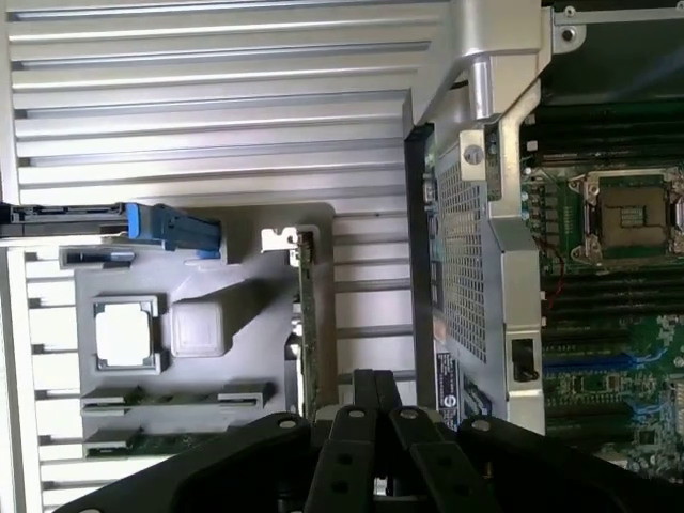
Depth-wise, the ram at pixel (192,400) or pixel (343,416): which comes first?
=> pixel (343,416)
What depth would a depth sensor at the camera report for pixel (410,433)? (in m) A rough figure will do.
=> 0.10
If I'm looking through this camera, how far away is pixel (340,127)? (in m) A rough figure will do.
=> 0.36
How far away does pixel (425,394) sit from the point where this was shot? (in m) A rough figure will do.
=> 0.34
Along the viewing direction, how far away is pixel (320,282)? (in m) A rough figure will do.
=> 0.35
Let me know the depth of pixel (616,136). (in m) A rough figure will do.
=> 0.33
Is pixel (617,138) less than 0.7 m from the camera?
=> Yes.
